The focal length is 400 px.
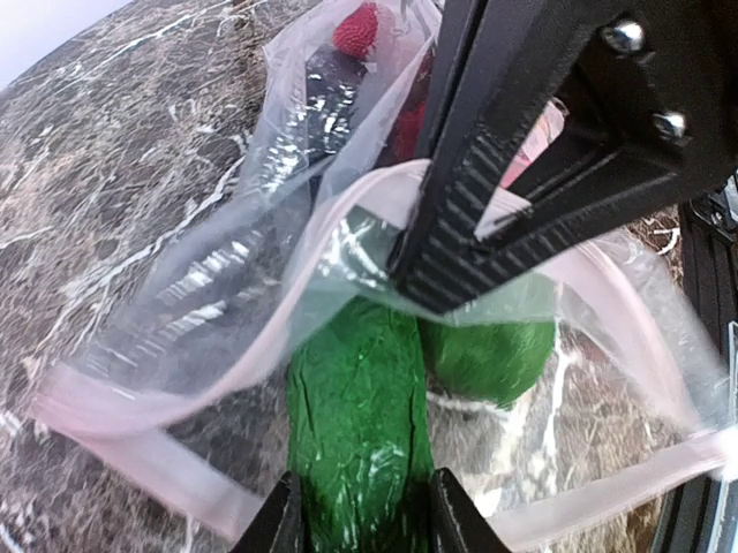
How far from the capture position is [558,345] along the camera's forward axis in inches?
7.98

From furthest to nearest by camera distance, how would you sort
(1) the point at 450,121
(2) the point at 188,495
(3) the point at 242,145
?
(3) the point at 242,145
(2) the point at 188,495
(1) the point at 450,121

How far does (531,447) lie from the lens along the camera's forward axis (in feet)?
0.568

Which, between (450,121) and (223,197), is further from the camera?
(223,197)

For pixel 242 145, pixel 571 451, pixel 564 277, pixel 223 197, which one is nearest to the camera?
pixel 564 277

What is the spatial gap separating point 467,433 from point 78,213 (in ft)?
0.888

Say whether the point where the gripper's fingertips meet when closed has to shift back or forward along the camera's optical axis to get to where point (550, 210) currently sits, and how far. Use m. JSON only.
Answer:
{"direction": "back", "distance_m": 0.019}

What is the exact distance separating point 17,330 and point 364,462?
225mm

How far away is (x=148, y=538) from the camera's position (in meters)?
0.136

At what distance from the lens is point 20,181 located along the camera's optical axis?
228 millimetres

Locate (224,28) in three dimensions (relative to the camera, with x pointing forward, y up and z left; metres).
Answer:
(0.346, 0.266, 0.143)

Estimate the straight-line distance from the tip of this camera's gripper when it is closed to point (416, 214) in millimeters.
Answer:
69

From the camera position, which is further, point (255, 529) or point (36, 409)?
point (36, 409)

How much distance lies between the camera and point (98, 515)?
0.137 meters

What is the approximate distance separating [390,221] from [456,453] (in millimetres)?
139

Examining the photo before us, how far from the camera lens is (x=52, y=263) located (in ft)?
0.651

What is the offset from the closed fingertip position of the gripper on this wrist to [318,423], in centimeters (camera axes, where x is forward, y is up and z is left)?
(-0.1, 1.9, 1.2)

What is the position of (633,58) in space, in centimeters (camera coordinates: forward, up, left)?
(4.8, 3.7, -4.6)

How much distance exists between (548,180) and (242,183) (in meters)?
0.198

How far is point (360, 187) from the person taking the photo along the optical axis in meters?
0.075

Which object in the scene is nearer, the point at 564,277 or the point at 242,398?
the point at 564,277

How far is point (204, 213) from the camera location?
225 mm

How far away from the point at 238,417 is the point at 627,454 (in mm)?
211

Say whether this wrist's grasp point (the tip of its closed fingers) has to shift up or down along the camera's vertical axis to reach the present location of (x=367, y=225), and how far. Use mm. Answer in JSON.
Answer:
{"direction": "up", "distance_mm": 64}

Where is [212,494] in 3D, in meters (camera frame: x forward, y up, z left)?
(0.149, -0.096, 0.065)

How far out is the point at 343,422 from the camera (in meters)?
0.091

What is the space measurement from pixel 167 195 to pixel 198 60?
17.2 cm
